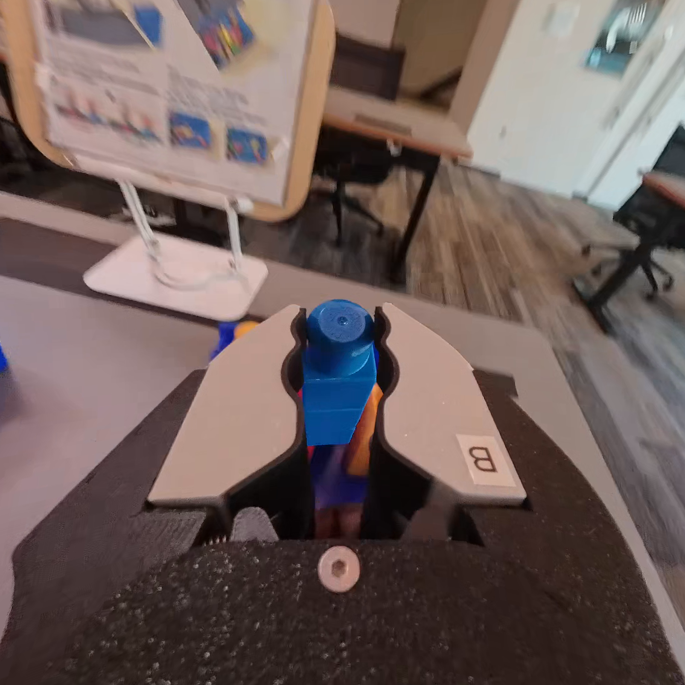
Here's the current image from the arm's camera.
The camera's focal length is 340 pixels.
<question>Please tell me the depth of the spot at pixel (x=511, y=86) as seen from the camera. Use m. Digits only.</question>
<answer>3.525</answer>
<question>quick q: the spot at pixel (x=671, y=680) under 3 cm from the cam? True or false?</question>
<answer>false</answer>
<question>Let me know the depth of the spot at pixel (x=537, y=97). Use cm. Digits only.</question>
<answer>355.8</answer>
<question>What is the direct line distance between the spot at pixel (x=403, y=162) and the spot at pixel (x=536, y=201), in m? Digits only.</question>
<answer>3.000</answer>
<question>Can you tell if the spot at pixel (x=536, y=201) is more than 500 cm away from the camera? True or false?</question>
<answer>false</answer>
